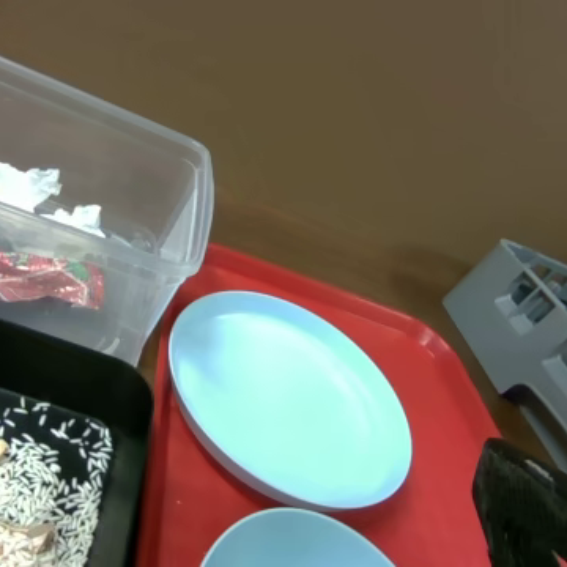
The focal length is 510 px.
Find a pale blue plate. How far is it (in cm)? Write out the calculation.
Position in the image: (290, 408)
Opposite edges: (181, 315), (393, 492)
Size in pixels = sqrt((393 - 181)**2 + (492 - 315)**2) = 276 px
Physical size ~ 18.2 cm
Depth = focal length * physical size / size in pixels = 510 * 18.2 / 276 = 33.6 cm
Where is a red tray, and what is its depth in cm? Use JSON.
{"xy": [421, 526], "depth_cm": 32.7}
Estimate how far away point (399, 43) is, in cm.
52.8
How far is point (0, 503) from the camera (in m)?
0.228
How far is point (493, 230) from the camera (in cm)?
66.4
